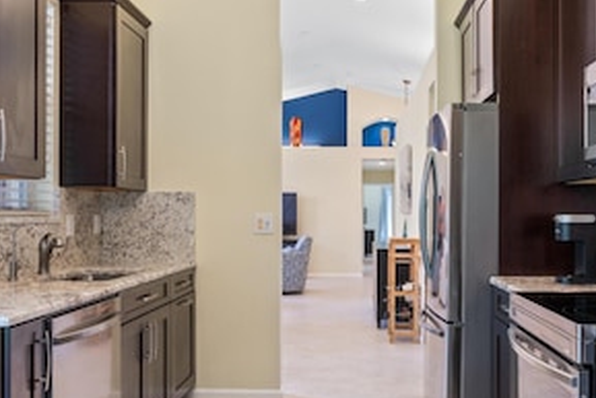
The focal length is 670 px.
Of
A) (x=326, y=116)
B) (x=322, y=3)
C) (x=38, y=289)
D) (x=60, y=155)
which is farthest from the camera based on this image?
(x=326, y=116)

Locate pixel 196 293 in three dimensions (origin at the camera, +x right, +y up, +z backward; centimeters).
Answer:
(-60, -58, -416)

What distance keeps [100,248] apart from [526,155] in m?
2.57

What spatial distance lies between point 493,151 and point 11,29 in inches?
81.1

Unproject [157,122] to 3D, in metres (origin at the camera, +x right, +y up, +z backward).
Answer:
(-0.85, 0.47, -4.24)

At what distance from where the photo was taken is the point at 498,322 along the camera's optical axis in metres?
2.97

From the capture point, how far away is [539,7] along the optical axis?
306cm

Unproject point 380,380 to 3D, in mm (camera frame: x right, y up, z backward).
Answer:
(584, -1264, -4621)

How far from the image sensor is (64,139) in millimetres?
3678

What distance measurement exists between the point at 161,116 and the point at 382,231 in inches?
473

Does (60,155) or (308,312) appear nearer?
(60,155)

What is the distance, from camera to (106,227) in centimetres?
422

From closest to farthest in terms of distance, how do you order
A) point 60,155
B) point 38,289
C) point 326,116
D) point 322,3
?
1. point 38,289
2. point 60,155
3. point 322,3
4. point 326,116

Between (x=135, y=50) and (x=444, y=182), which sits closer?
(x=444, y=182)

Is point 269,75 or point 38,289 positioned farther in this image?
point 269,75

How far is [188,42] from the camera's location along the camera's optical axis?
13.9 ft

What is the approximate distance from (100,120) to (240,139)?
856 millimetres

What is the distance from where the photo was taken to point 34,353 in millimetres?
2202

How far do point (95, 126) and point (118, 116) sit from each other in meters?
0.13

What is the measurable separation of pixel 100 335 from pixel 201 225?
156 centimetres

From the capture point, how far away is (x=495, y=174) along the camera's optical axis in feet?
10.0

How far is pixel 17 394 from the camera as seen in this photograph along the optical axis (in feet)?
6.91

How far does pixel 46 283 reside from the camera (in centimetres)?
309
